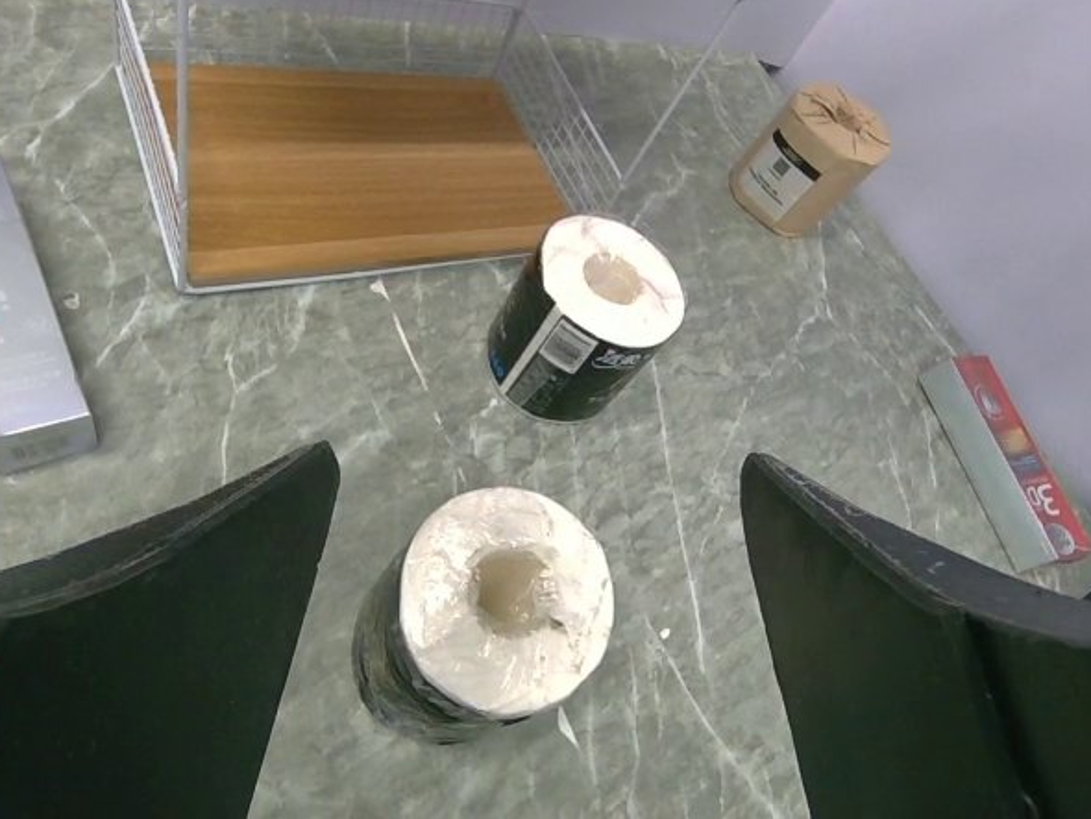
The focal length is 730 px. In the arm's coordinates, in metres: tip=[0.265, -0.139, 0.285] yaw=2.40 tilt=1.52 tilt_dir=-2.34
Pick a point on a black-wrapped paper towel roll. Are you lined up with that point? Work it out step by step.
Black-wrapped paper towel roll: pixel (485, 620)
Spot straight below the gripper: (330, 715)
Error right in the image: about 0.043 m
Error up in the image: about 0.023 m
Image right, in the arm's axes = (cos(yaw), sin(yaw)) = (cos(2.40), sin(2.40)) = (-0.737, 0.675)
Image up, in the arm's axes = (-sin(yaw), cos(yaw)) = (-0.675, -0.737)
Move = error right * image right + error up * image up = 0.043 * (-0.737, 0.675) + 0.023 * (-0.675, -0.737) = (-0.047, 0.012) m
New position = tip + move = (0.265, -0.139) + (-0.047, 0.012) = (0.218, -0.127) m
Distance to move = sqrt((-0.047)^2 + 0.012^2) = 0.049 m
Lined up (within 0.02 m)? 0.049 >= 0.02, so no
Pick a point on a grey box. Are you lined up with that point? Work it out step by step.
Grey box: pixel (34, 420)
Spot straight below the gripper: (330, 715)
Error right in the image: about -0.162 m
Error up in the image: about 0.103 m
Image right, in the arm's axes = (cos(yaw), sin(yaw)) = (cos(2.40), sin(2.40)) = (-0.737, 0.675)
Image up, in the arm's axes = (-sin(yaw), cos(yaw)) = (-0.675, -0.737)
Move = error right * image right + error up * image up = -0.162 * (-0.737, 0.675) + 0.103 * (-0.675, -0.737) = (0.050, -0.185) m
New position = tip + move = (0.265, -0.139) + (0.050, -0.185) = (0.315, -0.324) m
Distance to move = sqrt(0.050^2 + (-0.185)^2) = 0.192 m
Lined up (within 0.02 m)? 0.192 >= 0.02, so no
